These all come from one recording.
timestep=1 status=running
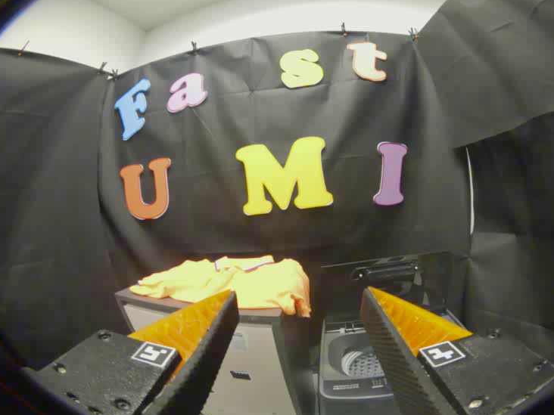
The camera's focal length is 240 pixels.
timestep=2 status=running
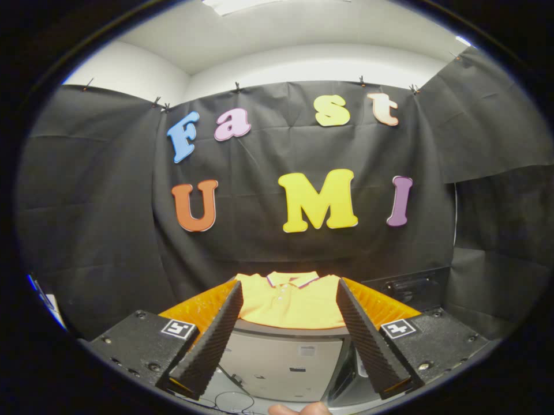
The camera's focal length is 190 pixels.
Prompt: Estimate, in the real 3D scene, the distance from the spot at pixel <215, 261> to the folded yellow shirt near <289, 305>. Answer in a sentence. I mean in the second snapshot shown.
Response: Going straight from the spot at pixel <215, 261> to the folded yellow shirt near <289, 305> covers 66.7 cm.

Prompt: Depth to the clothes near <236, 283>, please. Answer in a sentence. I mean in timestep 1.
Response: Relative to the camera, the clothes near <236, 283> sit at a depth of 50.7 cm.

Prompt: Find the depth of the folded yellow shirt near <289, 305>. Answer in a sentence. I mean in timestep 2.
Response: The folded yellow shirt near <289, 305> sits 38.1 cm from the camera.

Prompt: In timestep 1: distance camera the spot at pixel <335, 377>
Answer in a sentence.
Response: In camera coordinates, the spot at pixel <335, 377> has a depth of 39.7 cm.

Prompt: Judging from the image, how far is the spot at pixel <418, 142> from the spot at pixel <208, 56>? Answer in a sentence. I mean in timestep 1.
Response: The real-world distance between the spot at pixel <418, 142> and the spot at pixel <208, 56> is approximately 105.9 cm.

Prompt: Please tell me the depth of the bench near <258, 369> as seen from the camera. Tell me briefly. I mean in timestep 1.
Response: The bench near <258, 369> sits 37.6 cm from the camera.

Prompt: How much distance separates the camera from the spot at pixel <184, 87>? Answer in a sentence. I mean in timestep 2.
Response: The camera depth at the spot at pixel <184, 87> is 101.4 cm.

